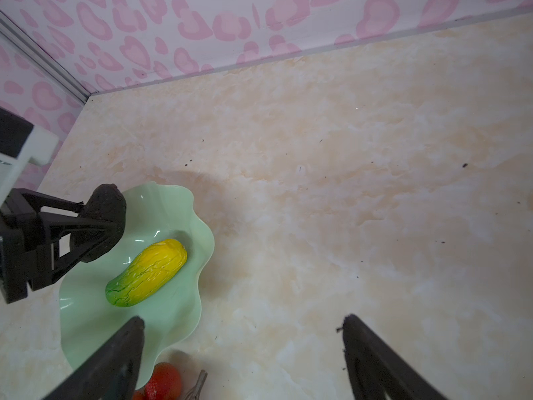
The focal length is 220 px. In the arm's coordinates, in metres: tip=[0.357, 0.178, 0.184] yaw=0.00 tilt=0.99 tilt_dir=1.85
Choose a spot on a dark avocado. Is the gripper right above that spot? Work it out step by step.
Dark avocado: at (107, 207)
Where the gripper would land: (302, 324)
Gap right in the image ≈ -0.201 m
Gap up in the image ≈ 0.118 m
Image right, in the arm's axes = (cos(yaw), sin(yaw)) = (cos(0.00), sin(0.00)) = (1.000, 0.000)
Image up, in the arm's axes = (-sin(yaw), cos(yaw)) = (0.000, 1.000)
Move = gap right × image right + gap up × image up = -0.201 × (1.000, 0.000) + 0.118 × (0.000, 1.000) = (-0.201, 0.118) m
Goal = tip + move = (0.357, 0.178) + (-0.201, 0.118) = (0.156, 0.296) m
Length of the move = √((-0.201)² + 0.118²) = 0.233 m
Lined up (within 0.02 m)? 0.233 ≥ 0.02, so no
